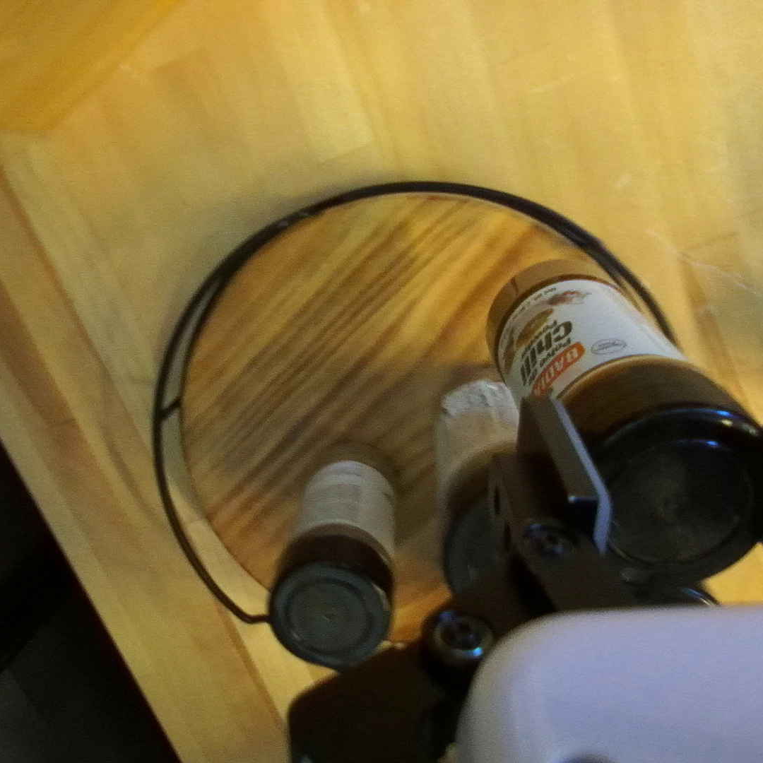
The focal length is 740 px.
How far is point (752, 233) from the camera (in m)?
0.338
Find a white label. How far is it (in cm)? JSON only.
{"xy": [576, 327], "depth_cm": 18.9}
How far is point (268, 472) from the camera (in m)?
0.361
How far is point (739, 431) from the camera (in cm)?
14.4
